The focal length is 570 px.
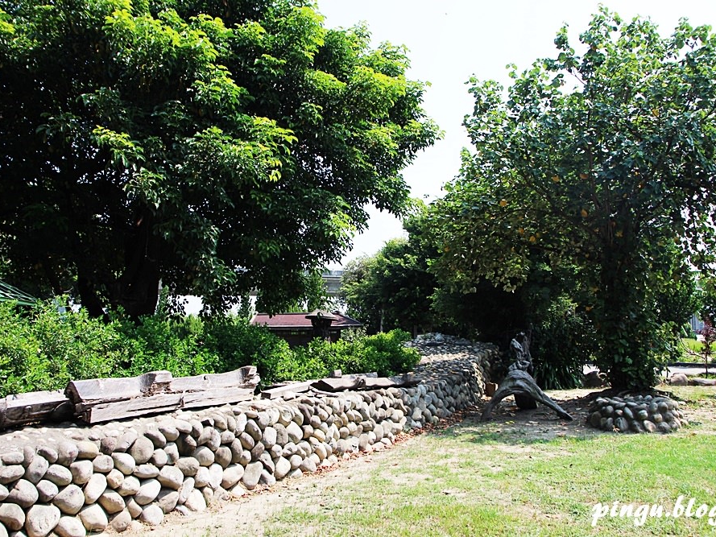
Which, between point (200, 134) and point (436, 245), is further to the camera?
point (436, 245)

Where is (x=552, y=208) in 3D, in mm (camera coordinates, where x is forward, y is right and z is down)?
(11266, 3820, -1173)

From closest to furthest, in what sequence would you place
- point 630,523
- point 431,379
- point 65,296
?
point 630,523 < point 65,296 < point 431,379

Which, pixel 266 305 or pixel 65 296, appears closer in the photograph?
pixel 65 296

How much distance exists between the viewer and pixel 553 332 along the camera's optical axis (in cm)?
1668

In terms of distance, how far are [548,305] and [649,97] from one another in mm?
7374

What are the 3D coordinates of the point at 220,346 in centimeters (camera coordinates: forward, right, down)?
(763, -183, 104)

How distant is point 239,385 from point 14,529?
282 cm

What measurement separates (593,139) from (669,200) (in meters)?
1.60

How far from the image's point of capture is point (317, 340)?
989cm

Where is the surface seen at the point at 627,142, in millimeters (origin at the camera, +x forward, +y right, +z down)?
(9186, 4331, -2017)

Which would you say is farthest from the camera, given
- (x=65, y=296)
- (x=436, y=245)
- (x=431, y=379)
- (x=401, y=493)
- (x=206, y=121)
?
(x=436, y=245)

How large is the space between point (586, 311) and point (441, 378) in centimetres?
321

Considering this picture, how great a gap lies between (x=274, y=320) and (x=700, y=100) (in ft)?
49.0

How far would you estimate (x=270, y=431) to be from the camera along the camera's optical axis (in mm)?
6150

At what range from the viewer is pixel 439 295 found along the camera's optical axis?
708 inches

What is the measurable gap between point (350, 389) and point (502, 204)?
4.99 metres

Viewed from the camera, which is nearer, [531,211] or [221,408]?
[221,408]

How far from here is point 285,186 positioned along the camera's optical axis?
29.5 ft

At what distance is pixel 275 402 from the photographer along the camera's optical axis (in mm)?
6635

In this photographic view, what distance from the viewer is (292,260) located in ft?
31.8

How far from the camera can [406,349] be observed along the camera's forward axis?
10.8 m

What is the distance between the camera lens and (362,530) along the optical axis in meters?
4.48
